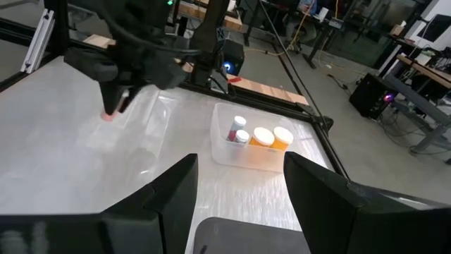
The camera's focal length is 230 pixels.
### How far from the tips of my gripper is the white cap seen at (263, 136)?
(A) 75.2 centimetres
(B) 7.3 centimetres
(C) 15.9 centimetres
(D) 34.6 centimetres
(D)

